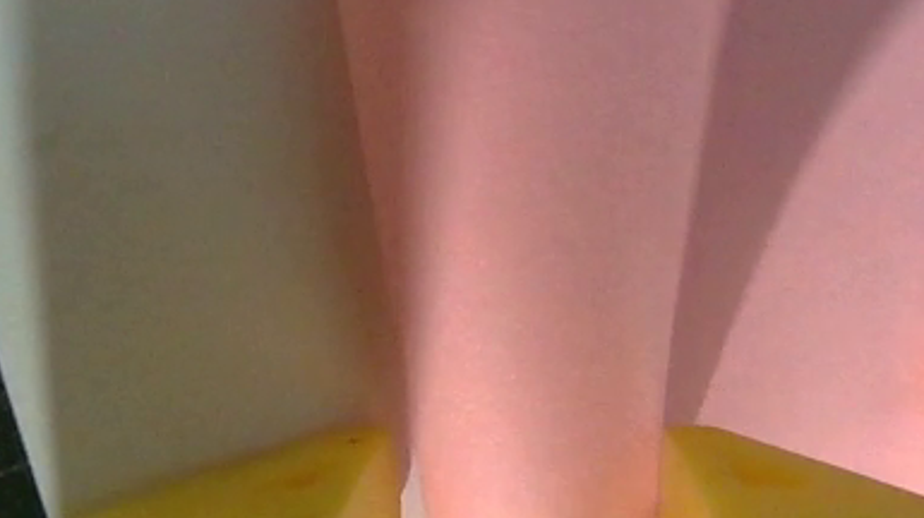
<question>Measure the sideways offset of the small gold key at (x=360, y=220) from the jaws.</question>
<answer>small gold key not visible</answer>
